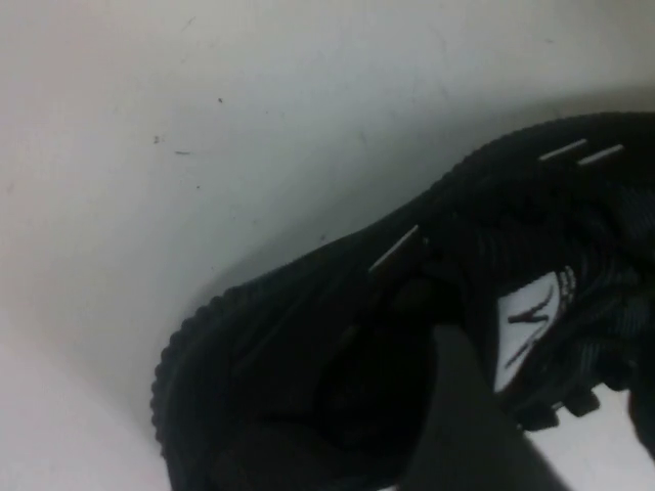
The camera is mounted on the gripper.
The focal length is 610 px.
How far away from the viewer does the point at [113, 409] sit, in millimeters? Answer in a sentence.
The distance from the camera to the point at [113, 409] is 245 millimeters.
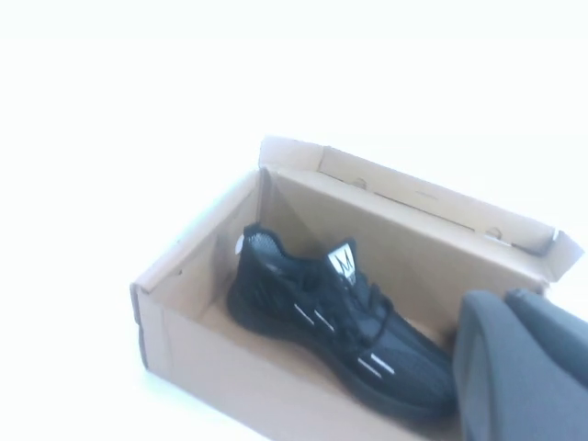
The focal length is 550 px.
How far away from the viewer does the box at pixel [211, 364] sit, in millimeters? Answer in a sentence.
The distance from the camera to the box at pixel [211, 364] is 479 millimeters.
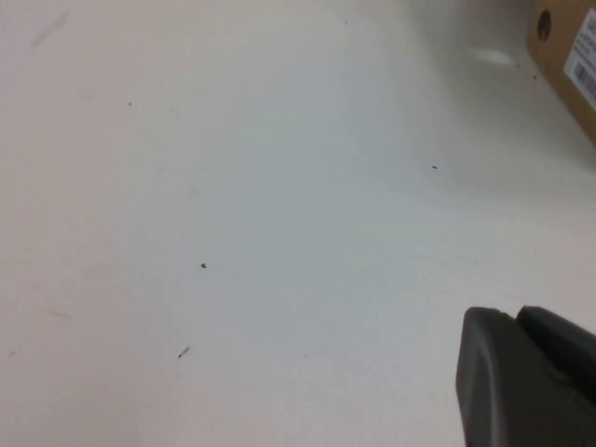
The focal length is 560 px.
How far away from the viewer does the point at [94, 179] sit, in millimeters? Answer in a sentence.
The distance from the camera to the point at [94, 179] is 315 millimeters.
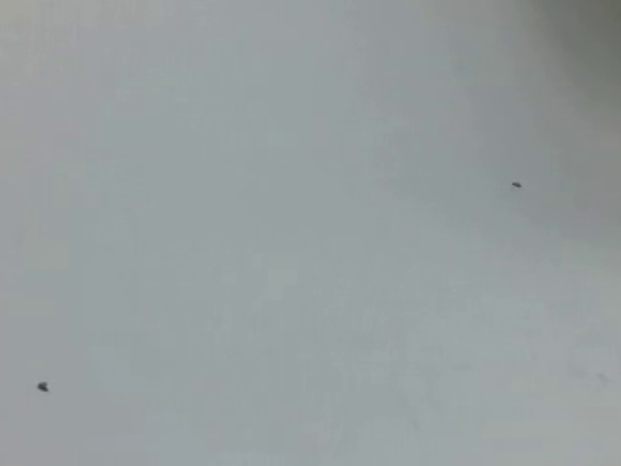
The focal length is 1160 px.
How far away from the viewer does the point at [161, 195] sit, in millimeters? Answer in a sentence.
The distance from the camera to the point at [161, 195] is 335 millimeters.
